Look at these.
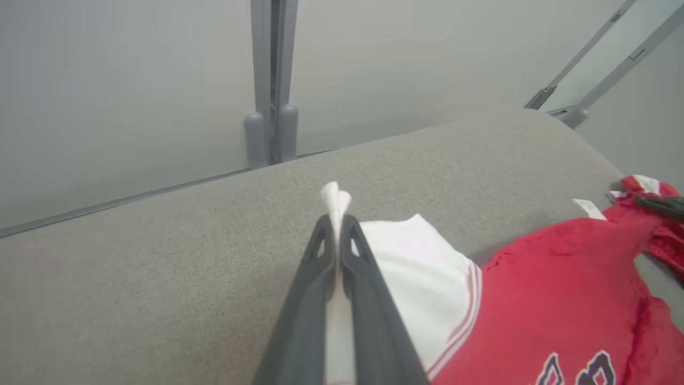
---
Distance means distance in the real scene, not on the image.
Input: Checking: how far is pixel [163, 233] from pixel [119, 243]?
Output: 4 centimeters
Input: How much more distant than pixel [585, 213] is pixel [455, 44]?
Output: 25 centimeters
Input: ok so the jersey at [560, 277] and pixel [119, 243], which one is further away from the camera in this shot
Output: the jersey at [560, 277]
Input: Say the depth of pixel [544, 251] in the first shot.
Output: 28 centimeters
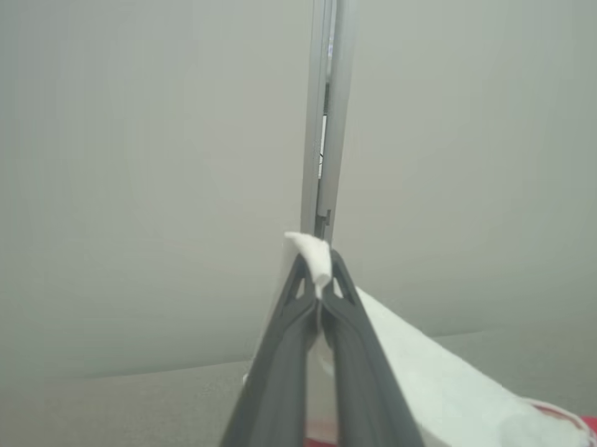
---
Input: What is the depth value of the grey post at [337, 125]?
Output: 59 centimeters
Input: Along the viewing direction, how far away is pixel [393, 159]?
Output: 62 centimeters
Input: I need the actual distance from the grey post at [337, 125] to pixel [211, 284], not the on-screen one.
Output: 41 centimeters
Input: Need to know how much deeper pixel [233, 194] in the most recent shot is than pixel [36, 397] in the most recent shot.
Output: 24 centimeters
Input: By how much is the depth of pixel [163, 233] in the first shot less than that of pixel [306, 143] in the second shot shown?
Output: 35 centimeters
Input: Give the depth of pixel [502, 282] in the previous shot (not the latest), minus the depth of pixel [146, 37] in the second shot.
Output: -25 centimeters
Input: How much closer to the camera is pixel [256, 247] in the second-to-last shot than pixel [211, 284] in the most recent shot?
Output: 41 centimeters
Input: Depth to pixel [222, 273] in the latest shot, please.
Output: 64 centimeters
